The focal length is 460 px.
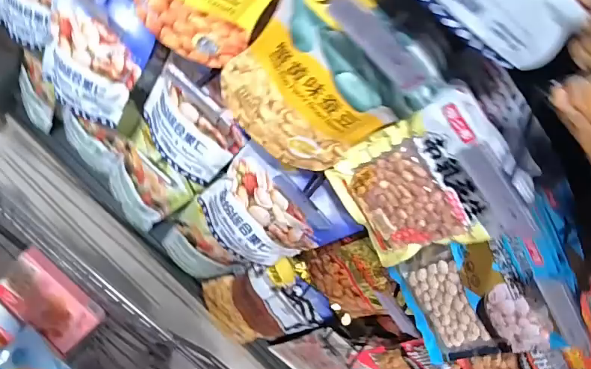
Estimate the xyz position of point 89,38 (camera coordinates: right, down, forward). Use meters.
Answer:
(-0.329, -0.262, 0.701)

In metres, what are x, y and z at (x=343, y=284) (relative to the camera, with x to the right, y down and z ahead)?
(0.092, 0.177, 0.831)

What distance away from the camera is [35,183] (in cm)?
123.4

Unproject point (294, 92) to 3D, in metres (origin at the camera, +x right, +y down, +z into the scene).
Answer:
(0.002, -0.100, 0.498)

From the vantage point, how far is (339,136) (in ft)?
1.726

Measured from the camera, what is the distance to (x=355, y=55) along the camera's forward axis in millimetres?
448

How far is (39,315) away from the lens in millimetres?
751

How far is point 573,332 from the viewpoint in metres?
0.397

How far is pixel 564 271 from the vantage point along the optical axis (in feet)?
1.500

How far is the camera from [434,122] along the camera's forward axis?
1.491ft

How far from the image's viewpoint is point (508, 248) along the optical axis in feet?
1.599

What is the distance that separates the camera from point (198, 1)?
1.626 feet
